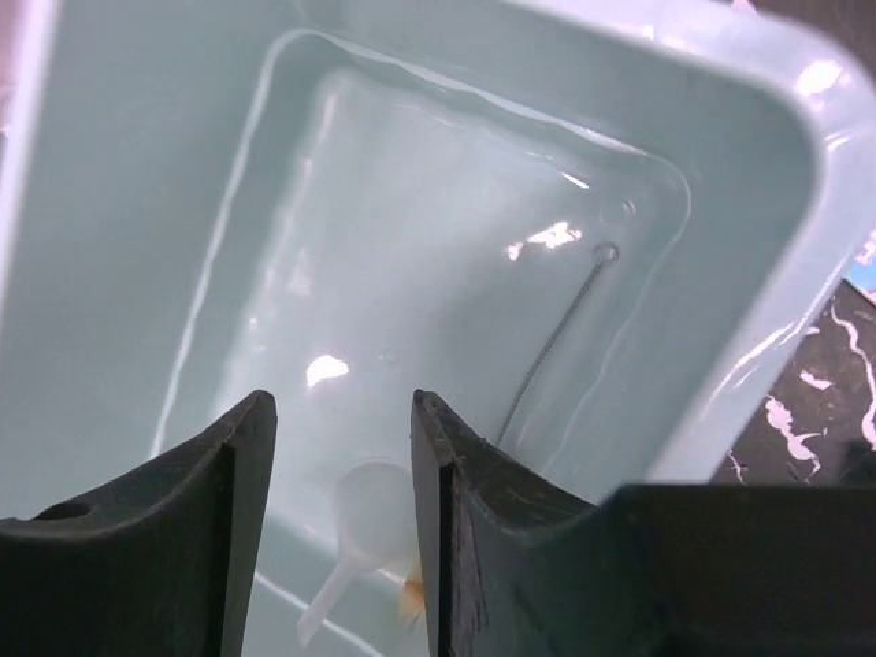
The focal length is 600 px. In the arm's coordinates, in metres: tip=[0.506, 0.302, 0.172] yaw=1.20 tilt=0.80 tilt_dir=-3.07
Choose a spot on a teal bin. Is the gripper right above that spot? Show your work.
Teal bin: pixel (516, 205)
Spot straight below the gripper: (473, 323)
Offset right in the image ≈ 0.019 m
Offset up in the image ≈ 0.054 m
Image right, in the arm's axes = (cos(yaw), sin(yaw)) = (cos(1.20), sin(1.20)) = (0.362, 0.932)
Image up, in the arm's axes = (-sin(yaw), cos(yaw)) = (-0.932, 0.362)
Move = offset right × image right + offset up × image up = 0.019 × (0.362, 0.932) + 0.054 × (-0.932, 0.362) = (-0.043, 0.037) m
New position = tip + move = (0.506, 0.302) + (-0.043, 0.037) = (0.463, 0.339) m
Length of the move = √((-0.043)² + 0.037²) = 0.057 m
Lined up (within 0.02 m)? 0.057 ≥ 0.02, so no
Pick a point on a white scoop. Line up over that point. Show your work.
White scoop: pixel (375, 486)
Spot straight below the gripper: (473, 323)
Offset right in the image ≈ -0.051 m
Offset up in the image ≈ -0.091 m
Image right, in the arm's axes = (cos(yaw), sin(yaw)) = (cos(1.20), sin(1.20)) = (0.362, 0.932)
Image up, in the arm's axes = (-sin(yaw), cos(yaw)) = (-0.932, 0.362)
Move = offset right × image right + offset up × image up = -0.051 × (0.362, 0.932) + (-0.091) × (-0.932, 0.362) = (0.066, -0.080) m
New position = tip + move = (0.506, 0.302) + (0.066, -0.080) = (0.572, 0.222) m
Length of the move = √(0.066² + (-0.080)²) = 0.104 m
Already lined up (within 0.02 m)? 0.104 ≥ 0.02, so no
